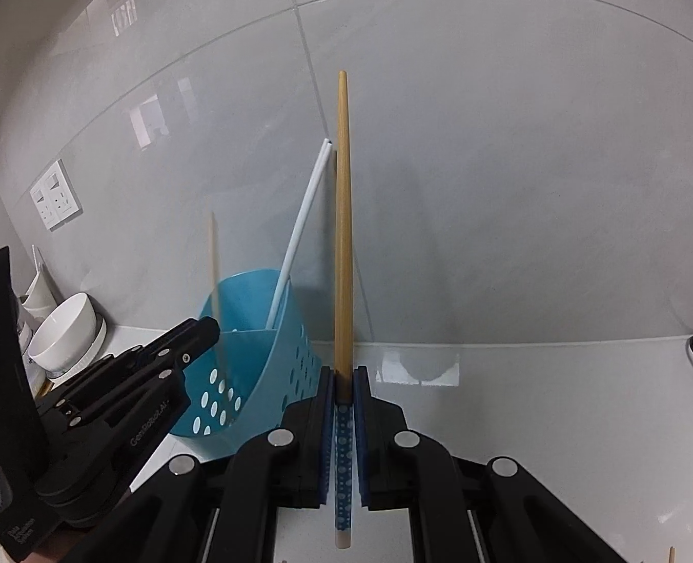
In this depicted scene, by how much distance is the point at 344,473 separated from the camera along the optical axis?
11.2cm

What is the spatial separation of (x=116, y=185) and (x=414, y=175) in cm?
33.6

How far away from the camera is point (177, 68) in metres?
0.201

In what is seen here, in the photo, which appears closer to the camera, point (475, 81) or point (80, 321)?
point (475, 81)

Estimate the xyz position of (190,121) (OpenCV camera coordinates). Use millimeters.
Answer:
(-139, -146, 232)

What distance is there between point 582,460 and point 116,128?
22.19 inches

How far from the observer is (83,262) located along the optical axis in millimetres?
410

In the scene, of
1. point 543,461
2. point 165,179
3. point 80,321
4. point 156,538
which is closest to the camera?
point 156,538

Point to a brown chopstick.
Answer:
(342, 222)

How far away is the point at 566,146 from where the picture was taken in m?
0.177

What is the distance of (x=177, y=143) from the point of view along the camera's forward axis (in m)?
0.249

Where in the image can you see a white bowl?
[63, 334]

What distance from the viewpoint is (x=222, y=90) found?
211 millimetres

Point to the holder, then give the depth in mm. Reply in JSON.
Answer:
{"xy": [236, 376], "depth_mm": 259}

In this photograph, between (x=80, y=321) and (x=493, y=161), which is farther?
(x=80, y=321)

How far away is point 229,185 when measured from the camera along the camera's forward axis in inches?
10.59

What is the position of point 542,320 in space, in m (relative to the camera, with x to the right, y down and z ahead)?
(0.201, 0.038, 0.278)

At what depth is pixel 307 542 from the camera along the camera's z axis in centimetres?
19.0

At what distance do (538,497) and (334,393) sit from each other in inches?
3.26

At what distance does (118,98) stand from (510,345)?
496 millimetres
